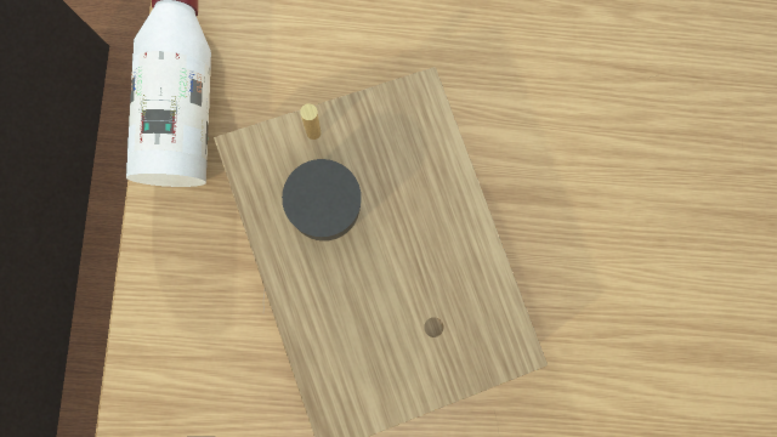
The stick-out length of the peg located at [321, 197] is 0.034 m.
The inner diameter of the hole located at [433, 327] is 0.013 m.
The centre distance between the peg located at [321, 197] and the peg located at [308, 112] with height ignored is 0.049 m.
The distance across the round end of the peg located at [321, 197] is 0.046 m.
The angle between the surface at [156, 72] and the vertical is 85 deg.
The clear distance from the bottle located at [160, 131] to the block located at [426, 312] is 0.010 m.
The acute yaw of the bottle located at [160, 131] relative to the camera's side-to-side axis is 90 deg.
